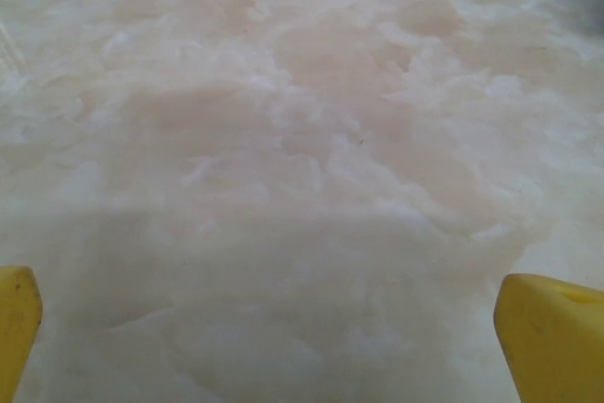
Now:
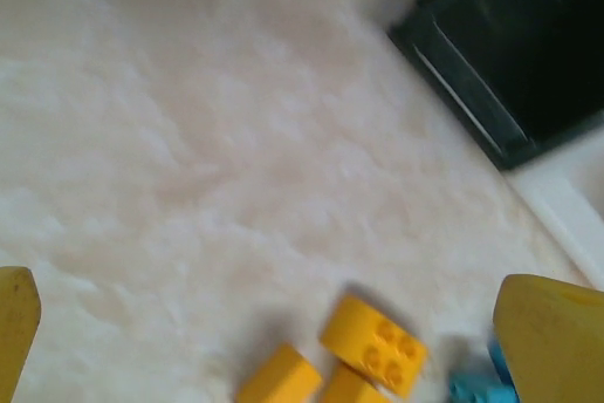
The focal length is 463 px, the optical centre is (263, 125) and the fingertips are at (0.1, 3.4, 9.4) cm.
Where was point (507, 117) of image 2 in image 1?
out of view
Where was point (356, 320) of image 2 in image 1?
out of view
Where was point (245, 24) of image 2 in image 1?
[451, 69]
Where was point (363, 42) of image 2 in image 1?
[603, 55]
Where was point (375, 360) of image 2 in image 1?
out of view
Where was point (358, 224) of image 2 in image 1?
out of view
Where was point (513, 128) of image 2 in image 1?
out of view
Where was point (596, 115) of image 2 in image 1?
out of view
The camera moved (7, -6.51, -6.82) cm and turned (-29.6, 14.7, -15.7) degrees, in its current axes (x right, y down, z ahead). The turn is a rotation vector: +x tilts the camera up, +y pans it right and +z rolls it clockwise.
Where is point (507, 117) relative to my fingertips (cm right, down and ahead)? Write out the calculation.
Same point in image 1: out of view, so can't triangulate
Depth by eye ≈ 28.6 cm
Right of the camera = (x - centre x) · depth / focal length = (507 - 263) · 28.6 / 463 = 15.1 cm
Down from the camera = (y - centre y) · depth / focal length = (117 - 125) · 28.6 / 463 = -0.5 cm
Offset = (right, down, depth) - fingertips = (15.1, -0.5, 28.6) - (0.1, 3.4, 9.4) = (15.0, -3.9, 19.2) cm
Would closing now pinch that exact spot? no
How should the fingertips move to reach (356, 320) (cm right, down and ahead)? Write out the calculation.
Same point in image 1: out of view, so can't triangulate
Depth by eye ≈ 25.7 cm
Right of the camera = (x - centre x) · depth / focal length = (356 - 263) · 25.7 / 463 = 5.2 cm
Down from the camera = (y - centre y) · depth / focal length = (320 - 125) · 25.7 / 463 = 10.8 cm
Offset = (right, down, depth) - fingertips = (5.2, 10.8, 25.7) - (0.1, 3.4, 9.4) = (5.1, 7.4, 16.3) cm
Would closing now pinch that exact spot? no
